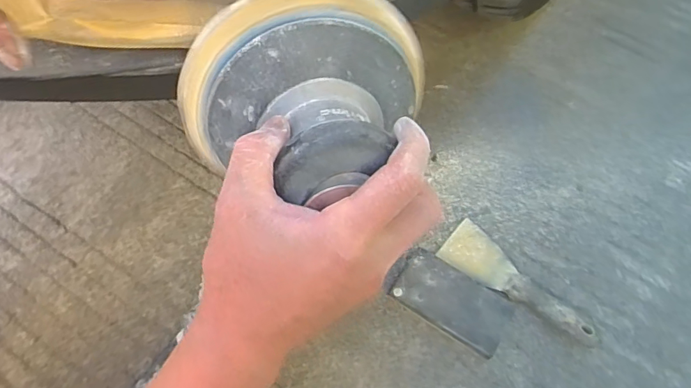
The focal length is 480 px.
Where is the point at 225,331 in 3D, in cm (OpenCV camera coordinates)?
(-5.5, 6.3, 21.8)

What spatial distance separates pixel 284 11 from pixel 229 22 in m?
0.029

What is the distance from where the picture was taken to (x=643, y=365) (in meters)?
0.537

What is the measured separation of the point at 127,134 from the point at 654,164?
71.7 centimetres

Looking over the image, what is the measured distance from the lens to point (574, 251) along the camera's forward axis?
0.594 metres

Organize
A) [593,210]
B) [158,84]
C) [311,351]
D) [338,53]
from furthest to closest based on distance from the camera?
[593,210]
[311,351]
[158,84]
[338,53]

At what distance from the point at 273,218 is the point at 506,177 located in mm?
486

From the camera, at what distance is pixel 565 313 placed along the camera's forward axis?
53.5 centimetres

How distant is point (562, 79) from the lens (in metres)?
0.708

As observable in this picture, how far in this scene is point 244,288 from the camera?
0.217 metres

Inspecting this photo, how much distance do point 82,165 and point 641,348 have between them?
72.0 cm

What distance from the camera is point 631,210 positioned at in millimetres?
620

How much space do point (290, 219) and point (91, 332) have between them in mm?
438

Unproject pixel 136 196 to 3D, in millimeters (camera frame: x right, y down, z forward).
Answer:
(-266, 4, 610)

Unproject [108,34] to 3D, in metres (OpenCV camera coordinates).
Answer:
(-0.135, -0.091, 0.272)

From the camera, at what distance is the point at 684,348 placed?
54.6 centimetres

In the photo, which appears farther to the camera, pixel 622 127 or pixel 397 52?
pixel 622 127

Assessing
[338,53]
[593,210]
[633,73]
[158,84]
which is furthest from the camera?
[633,73]

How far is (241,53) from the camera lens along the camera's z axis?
24.5 cm

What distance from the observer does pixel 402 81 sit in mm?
277

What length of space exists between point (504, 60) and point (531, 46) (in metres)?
0.051

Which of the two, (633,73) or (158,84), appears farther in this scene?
(633,73)

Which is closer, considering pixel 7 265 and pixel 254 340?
pixel 254 340
